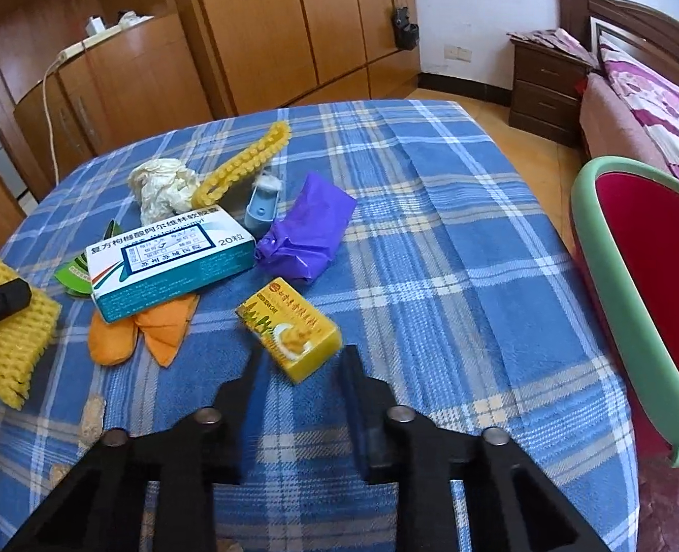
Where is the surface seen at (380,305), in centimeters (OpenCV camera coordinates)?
(1.9, 1.4, 14.6)

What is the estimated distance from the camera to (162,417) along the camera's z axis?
11.5 centimetres

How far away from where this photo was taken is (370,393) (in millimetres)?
89

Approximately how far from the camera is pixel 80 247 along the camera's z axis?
207 mm

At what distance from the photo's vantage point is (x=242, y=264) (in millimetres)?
162

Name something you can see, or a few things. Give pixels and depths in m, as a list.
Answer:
- white-and-teal medicine box (167, 263): 0.133 m
- small yellow box (289, 329): 0.123 m
- purple wrapper (307, 232): 0.151 m
- white crumpled tissue (162, 186): 0.192 m

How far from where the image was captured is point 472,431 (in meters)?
0.104

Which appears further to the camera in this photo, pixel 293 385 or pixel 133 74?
pixel 133 74

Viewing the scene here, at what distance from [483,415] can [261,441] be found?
0.089 m

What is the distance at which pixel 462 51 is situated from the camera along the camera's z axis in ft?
4.913

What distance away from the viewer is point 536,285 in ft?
0.468

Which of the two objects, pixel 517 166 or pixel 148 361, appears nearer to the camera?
pixel 148 361

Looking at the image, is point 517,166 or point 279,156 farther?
point 517,166

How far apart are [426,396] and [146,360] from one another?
0.134 meters

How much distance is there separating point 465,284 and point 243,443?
124 mm

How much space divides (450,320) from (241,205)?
0.142 m

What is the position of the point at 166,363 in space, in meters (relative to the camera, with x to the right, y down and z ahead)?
(-0.083, 0.043, 0.131)

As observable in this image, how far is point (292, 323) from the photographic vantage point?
0.124 meters
